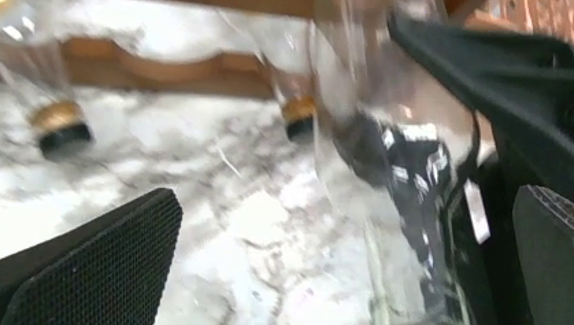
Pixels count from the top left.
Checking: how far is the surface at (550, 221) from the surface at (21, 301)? 9.6 cm.
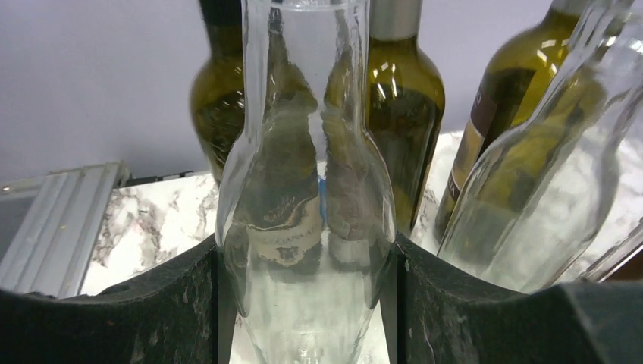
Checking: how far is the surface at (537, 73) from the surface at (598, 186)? 8.5 cm.
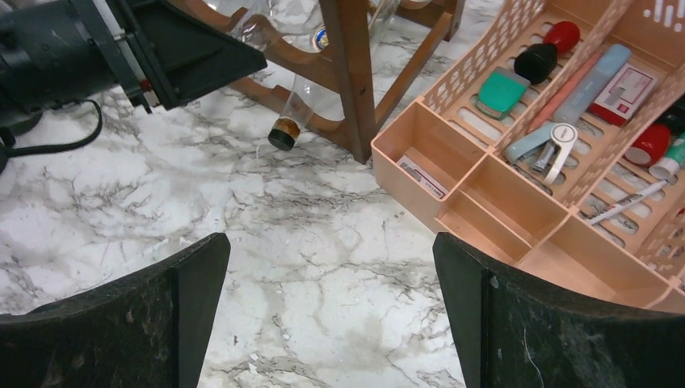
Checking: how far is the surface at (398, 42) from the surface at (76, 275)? 48.9 cm.
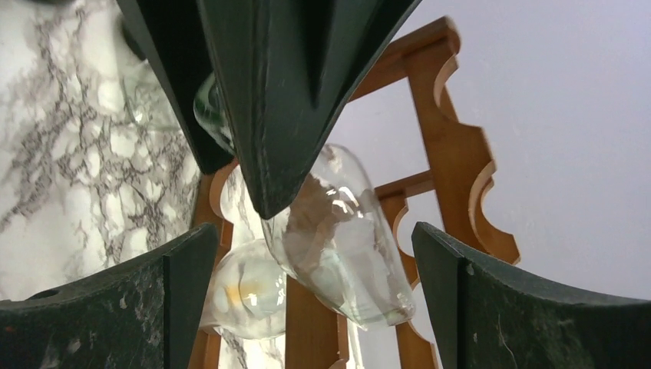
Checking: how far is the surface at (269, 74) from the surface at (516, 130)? 50.9 cm.
